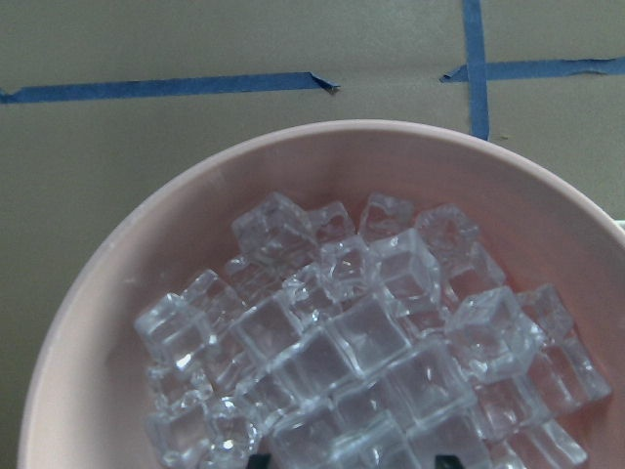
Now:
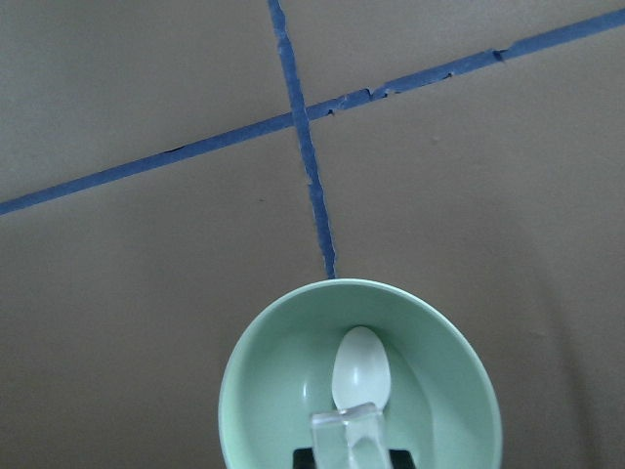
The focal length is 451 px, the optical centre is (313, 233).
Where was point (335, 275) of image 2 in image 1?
out of view
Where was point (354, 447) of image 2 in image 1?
out of view
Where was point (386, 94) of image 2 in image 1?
out of view
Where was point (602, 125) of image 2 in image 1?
[62, 193]
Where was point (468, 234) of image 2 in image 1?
out of view
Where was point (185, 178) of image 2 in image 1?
out of view
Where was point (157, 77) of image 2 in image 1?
out of view
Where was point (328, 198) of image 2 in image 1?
out of view
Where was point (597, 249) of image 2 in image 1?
[18, 315]
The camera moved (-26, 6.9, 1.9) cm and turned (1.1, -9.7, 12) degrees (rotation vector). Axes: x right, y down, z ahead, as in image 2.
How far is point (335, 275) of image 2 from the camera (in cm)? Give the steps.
In image 1: out of view, so can't triangulate
Estimated depth ≈ 28.4 cm
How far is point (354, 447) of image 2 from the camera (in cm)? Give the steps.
In image 1: out of view, so can't triangulate
Estimated depth ≈ 14.8 cm
